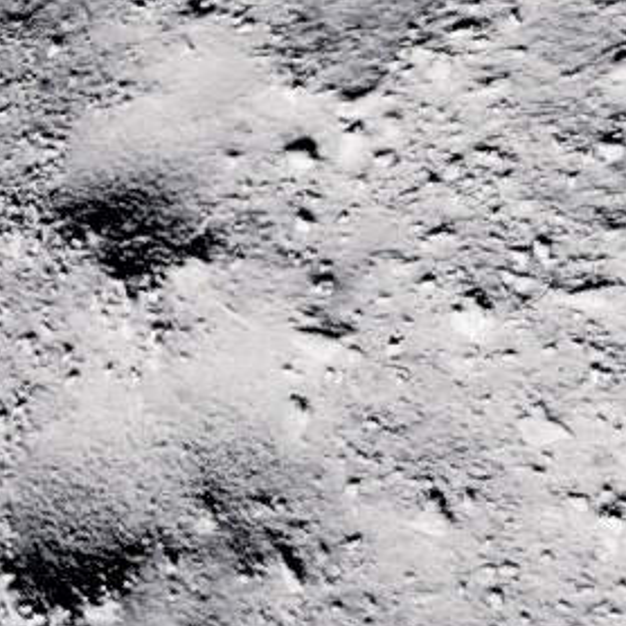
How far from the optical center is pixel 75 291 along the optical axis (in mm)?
2252

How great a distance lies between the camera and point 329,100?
2059mm

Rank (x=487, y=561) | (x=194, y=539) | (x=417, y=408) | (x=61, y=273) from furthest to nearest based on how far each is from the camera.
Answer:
(x=61, y=273)
(x=194, y=539)
(x=417, y=408)
(x=487, y=561)

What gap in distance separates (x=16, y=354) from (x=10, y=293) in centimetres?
23

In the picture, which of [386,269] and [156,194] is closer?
[386,269]

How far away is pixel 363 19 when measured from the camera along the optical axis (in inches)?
81.9

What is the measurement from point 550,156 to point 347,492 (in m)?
0.91

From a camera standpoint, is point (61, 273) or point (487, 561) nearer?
point (487, 561)

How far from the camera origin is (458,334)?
5.87 feet

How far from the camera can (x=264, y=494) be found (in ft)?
6.13

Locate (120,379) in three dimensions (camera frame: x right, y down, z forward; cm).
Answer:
(-59, 20, 211)

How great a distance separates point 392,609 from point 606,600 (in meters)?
0.42

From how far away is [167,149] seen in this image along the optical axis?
224 centimetres

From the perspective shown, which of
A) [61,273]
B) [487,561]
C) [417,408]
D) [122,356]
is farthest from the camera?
[61,273]

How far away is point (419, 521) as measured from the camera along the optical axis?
5.65ft

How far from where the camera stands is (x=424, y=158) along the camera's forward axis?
1920mm

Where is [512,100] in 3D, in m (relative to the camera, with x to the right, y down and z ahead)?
(0.45, -0.51, 1.87)

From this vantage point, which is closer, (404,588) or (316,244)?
(404,588)

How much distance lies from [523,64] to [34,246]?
61.9 inches

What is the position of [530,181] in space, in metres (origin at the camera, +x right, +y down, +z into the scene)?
(0.48, -0.31, 1.81)

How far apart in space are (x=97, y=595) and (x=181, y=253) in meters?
1.02

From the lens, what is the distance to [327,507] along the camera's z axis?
1.80 metres

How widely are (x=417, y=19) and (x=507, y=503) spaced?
125 cm
